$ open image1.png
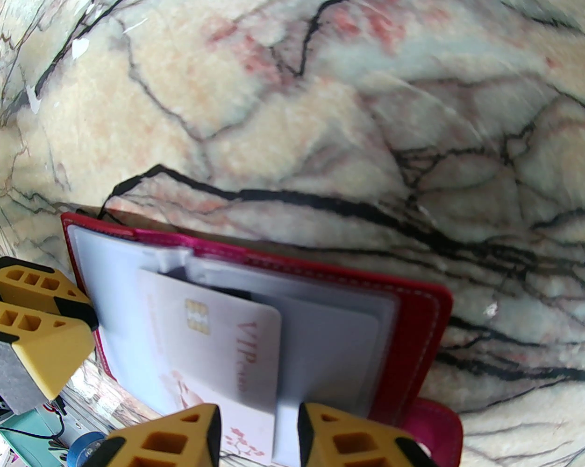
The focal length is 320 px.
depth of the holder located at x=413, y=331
74 mm, roughly.
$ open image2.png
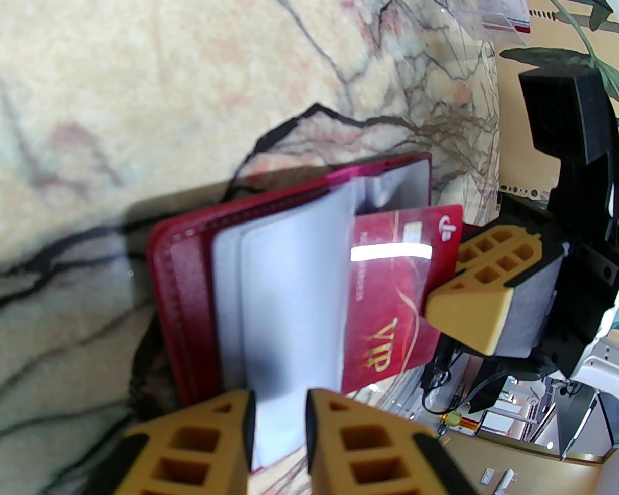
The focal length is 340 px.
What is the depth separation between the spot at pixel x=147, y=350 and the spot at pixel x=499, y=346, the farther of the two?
63 mm, approximately.
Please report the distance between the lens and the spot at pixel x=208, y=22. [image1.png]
I'd say 73 mm.
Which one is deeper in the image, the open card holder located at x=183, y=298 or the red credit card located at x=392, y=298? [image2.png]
The red credit card is farther.
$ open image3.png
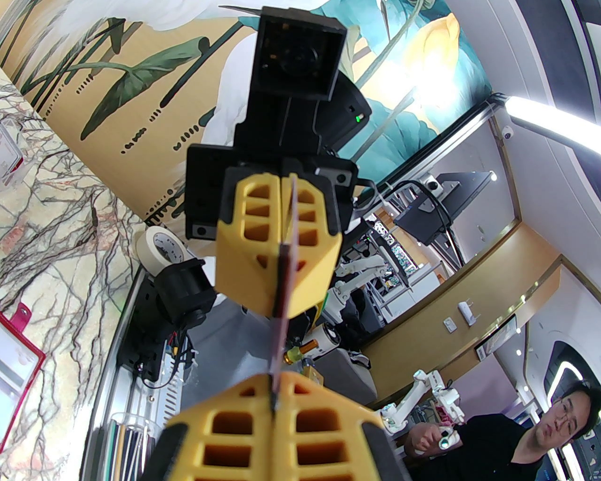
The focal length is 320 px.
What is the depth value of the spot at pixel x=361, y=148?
It's roughly 710 mm from the lens.
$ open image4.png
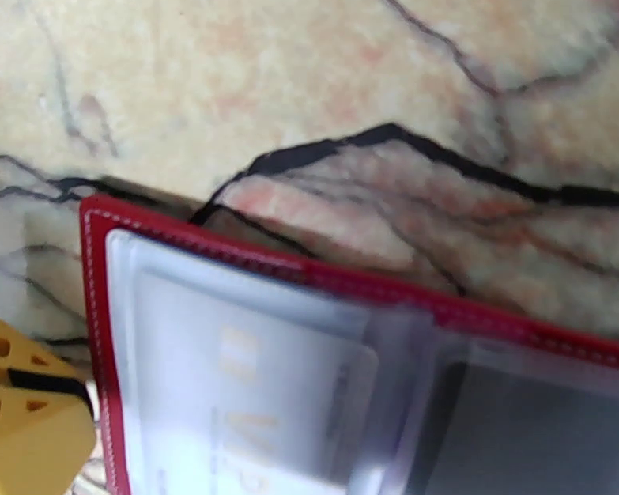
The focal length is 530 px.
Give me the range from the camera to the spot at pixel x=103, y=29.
Depth: 107 mm.
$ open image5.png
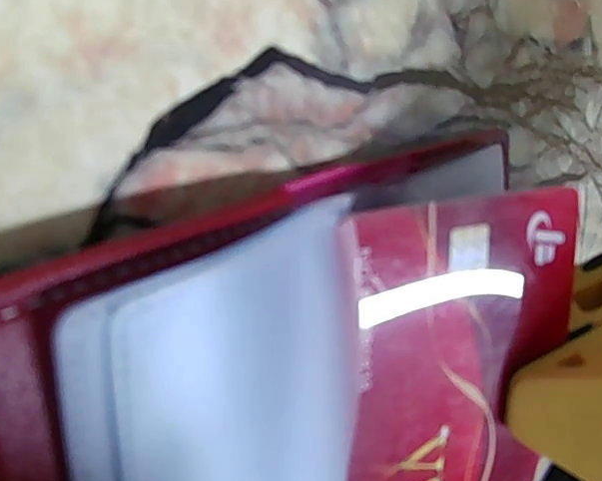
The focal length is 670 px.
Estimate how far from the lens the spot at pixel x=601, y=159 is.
The depth is 319 mm.
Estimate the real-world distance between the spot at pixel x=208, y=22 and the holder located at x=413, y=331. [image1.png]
It's about 103 mm.
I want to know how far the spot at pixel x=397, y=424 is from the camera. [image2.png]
Its depth is about 67 mm.
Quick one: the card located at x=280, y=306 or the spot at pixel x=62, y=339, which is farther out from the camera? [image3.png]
The farther one is the spot at pixel x=62, y=339.
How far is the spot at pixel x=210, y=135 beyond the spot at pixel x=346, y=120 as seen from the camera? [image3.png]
Estimated 402 mm.
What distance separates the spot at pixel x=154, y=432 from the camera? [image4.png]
About 126 mm from the camera.
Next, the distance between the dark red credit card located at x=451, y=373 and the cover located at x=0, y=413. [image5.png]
88 mm
